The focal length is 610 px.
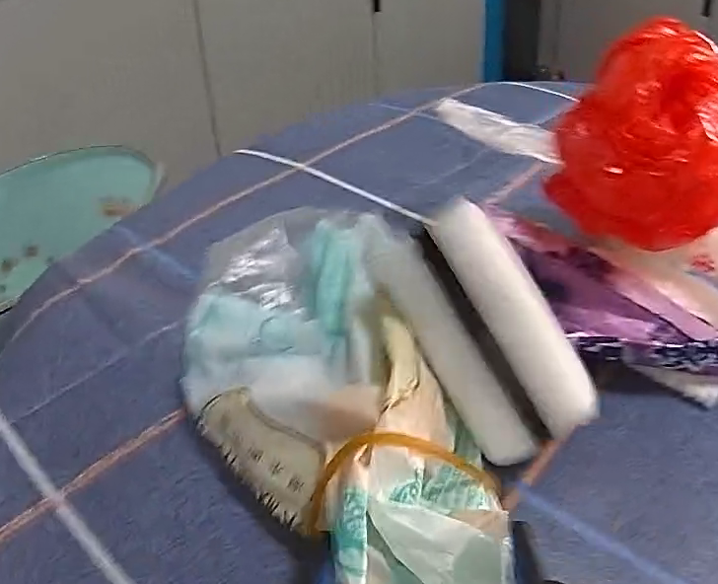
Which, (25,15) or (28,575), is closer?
(28,575)

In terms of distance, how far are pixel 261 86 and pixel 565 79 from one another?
3.758ft

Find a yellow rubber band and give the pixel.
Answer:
[375,438]

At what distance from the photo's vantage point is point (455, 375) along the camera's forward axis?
0.13 meters

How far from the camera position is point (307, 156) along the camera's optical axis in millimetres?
317

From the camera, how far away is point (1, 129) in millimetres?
704

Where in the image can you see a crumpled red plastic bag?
(670, 141)

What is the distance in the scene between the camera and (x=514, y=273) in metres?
0.13

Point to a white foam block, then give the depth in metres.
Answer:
[512,328], 0.126 metres

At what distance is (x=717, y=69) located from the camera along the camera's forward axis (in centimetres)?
15.6

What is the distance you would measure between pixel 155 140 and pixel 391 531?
913 millimetres

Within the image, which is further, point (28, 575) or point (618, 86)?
point (618, 86)

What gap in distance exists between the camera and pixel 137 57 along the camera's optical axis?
32.38 inches

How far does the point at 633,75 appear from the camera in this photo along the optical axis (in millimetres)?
158

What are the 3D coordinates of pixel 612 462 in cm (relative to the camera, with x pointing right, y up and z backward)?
(7.3, -4.8, -15.9)

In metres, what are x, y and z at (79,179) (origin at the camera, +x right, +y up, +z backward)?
(-0.217, 0.094, -0.436)

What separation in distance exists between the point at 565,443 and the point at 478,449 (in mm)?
48

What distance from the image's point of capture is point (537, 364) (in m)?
0.12

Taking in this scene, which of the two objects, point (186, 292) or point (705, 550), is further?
point (186, 292)

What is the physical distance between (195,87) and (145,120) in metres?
0.10
